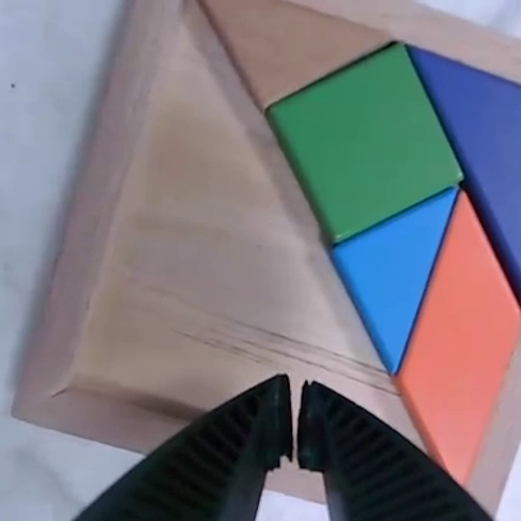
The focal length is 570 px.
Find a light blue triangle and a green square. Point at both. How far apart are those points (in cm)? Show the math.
Light blue triangle: pixel (395, 268), depth ≈ 13.5 cm
Green square: pixel (363, 142), depth ≈ 13.3 cm
Difference across the image ≈ 3.0 cm
Depth difference = 13.5 - 13.3 = 0.2 cm
Distance = sqrt(difference across the image^2 + depth difference^2) = sqrt(3.0^2 + 0.2^2) = 3.0 cm
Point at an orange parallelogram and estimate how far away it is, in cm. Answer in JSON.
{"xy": [459, 346], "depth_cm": 13.8}
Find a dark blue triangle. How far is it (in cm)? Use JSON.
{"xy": [510, 142], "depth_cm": 13.6}
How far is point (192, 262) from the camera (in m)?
0.140
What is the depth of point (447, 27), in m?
0.134
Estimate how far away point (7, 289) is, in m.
0.138
